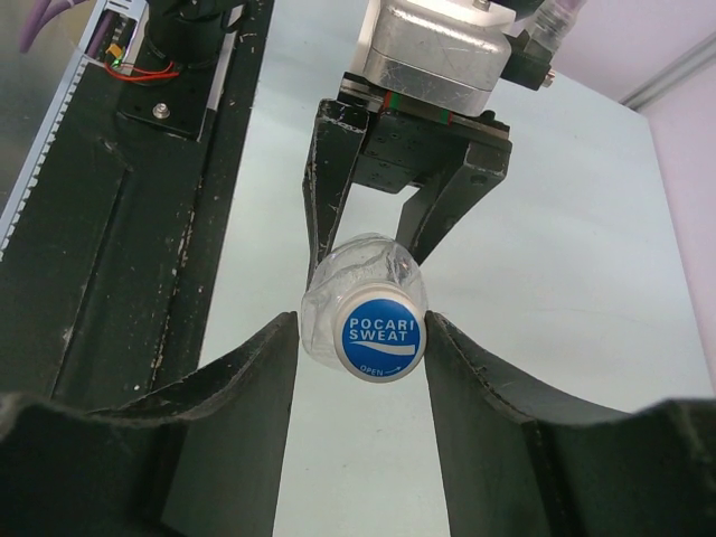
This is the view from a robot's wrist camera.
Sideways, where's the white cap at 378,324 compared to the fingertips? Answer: 6 mm to the right
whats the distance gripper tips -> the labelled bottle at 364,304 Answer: 12 mm
